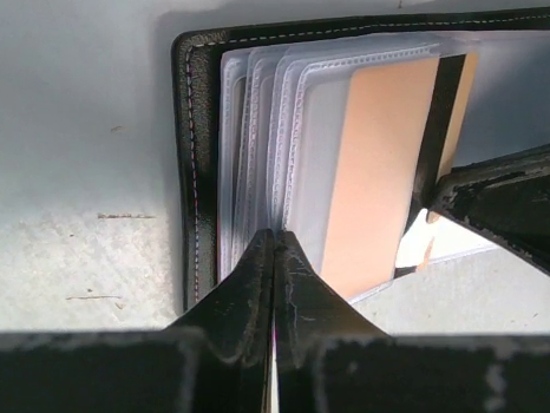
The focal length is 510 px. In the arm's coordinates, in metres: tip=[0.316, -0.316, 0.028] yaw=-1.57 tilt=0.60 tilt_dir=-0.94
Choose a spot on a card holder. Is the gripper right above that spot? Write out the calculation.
Card holder: pixel (198, 46)
Where the gripper would land: (246, 209)
Gap right in the picture ≈ -0.013 m
Gap up in the picture ≈ 0.056 m
Picture right, in the arm's axes = (cos(yaw), sin(yaw)) = (cos(-1.57), sin(-1.57)) = (0.001, -1.000)
Picture up, in the arm's axes = (-sin(yaw), cos(yaw)) = (1.000, 0.001)
Move = gap right * picture right + gap up * picture up = -0.013 * (0.001, -1.000) + 0.056 * (1.000, 0.001) = (0.056, 0.013) m
Goal = tip + move = (0.316, -0.316) + (0.056, 0.013) = (0.372, -0.303) m
Length of the move = sqrt(0.056^2 + 0.013^2) = 0.057 m
Lined up (within 0.02 m)? 0.057 >= 0.02, so no
